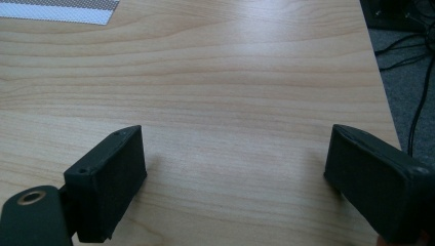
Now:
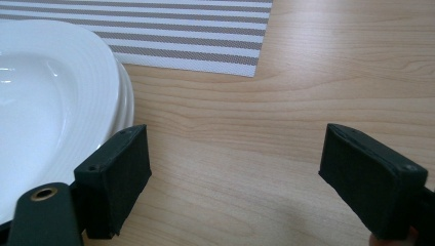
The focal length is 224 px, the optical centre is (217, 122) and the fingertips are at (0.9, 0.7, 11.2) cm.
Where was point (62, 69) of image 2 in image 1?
out of view
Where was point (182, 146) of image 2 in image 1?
out of view
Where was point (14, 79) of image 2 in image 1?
out of view
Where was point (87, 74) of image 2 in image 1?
out of view
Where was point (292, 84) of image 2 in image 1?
[152, 31]
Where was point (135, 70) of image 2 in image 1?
out of view
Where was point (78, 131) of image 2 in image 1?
out of view
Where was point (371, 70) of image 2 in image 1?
[247, 11]
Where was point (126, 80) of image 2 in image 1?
out of view
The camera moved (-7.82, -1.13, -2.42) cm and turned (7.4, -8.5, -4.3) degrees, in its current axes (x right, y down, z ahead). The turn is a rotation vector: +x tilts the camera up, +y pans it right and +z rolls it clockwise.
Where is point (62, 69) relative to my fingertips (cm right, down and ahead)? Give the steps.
Match in image 1: out of view, so can't triangulate
Depth by eye: about 15.1 cm
Right of the camera: about -10.6 cm
Down from the camera: about -3.7 cm
From the fingertips = (right, down, depth) - fingertips = (-10.6, -3.7, 15.1) - (0.9, 0.7, 11.2) = (-11.5, -4.4, 3.9) cm
Between the fingers? no
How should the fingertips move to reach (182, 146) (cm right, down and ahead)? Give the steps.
Match in image 1: out of view, so can't triangulate
Depth by eye: about 15.8 cm
Right of the camera = (x - centre x) * depth / focal length = (182 - 217) * 15.8 / 224 = -2.5 cm
Down from the camera = (y - centre y) * depth / focal length = (146 - 122) * 15.8 / 224 = 1.7 cm
From the fingertips = (right, down, depth) - fingertips = (-2.5, 1.7, 15.8) - (0.9, 0.7, 11.2) = (-3.4, 1.0, 4.6) cm
Between the fingers? no
